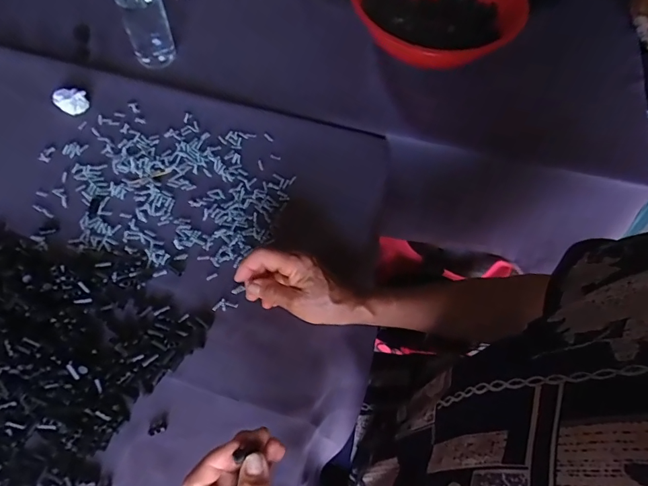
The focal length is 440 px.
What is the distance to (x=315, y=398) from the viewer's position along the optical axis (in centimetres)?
43.9

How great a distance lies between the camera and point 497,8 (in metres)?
0.71

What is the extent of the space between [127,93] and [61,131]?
103mm

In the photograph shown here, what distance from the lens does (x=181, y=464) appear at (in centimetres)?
40.7

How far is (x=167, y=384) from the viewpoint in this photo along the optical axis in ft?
1.44

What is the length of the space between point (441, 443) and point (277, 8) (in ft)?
2.52

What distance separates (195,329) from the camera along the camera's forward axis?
1.523 ft

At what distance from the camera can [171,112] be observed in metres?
0.61

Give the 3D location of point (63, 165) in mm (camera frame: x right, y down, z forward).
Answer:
(-330, -98, 561)

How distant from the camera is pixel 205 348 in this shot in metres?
0.46

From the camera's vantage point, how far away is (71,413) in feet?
1.34

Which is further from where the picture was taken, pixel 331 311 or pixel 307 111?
pixel 307 111

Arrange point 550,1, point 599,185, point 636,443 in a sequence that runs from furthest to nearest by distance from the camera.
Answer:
1. point 550,1
2. point 599,185
3. point 636,443

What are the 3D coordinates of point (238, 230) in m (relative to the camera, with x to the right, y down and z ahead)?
(-0.103, -0.014, 0.529)

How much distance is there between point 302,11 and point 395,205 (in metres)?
0.40

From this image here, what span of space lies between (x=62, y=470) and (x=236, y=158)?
1.276ft

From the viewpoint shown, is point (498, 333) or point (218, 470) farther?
point (498, 333)

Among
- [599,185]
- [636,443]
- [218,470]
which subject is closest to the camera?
[636,443]

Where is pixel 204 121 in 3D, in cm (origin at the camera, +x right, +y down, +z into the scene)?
(-16.4, -16.5, 60.5)

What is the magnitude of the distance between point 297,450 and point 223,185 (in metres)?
0.33

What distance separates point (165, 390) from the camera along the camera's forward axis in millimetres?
435

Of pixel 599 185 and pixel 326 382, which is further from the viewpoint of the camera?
pixel 599 185

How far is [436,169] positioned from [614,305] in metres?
0.38
